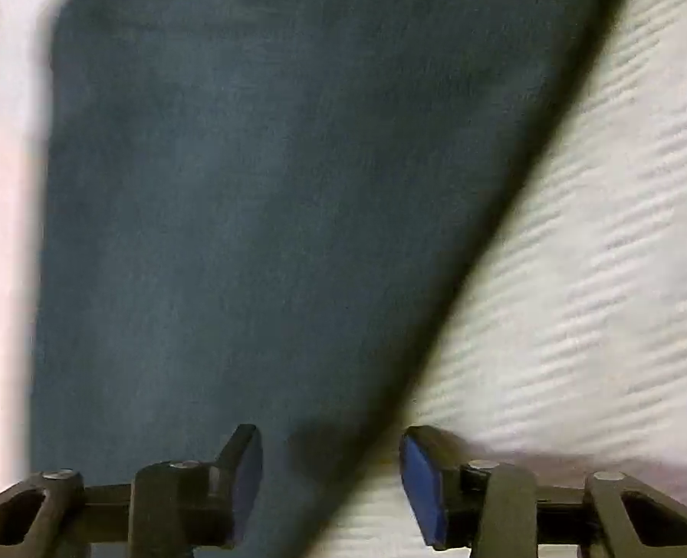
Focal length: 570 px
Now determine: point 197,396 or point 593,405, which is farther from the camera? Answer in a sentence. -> Point 197,396 is deeper.
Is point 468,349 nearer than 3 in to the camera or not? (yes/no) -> no
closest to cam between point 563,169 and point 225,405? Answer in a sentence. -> Point 563,169 is closer to the camera.
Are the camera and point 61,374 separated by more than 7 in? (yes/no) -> yes
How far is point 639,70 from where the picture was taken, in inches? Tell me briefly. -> Estimated at 5.2 in.
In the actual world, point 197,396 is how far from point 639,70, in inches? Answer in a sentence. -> That's roughly 7.9 in.
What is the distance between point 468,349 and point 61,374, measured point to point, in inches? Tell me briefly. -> Around 9.9 in, point to point.
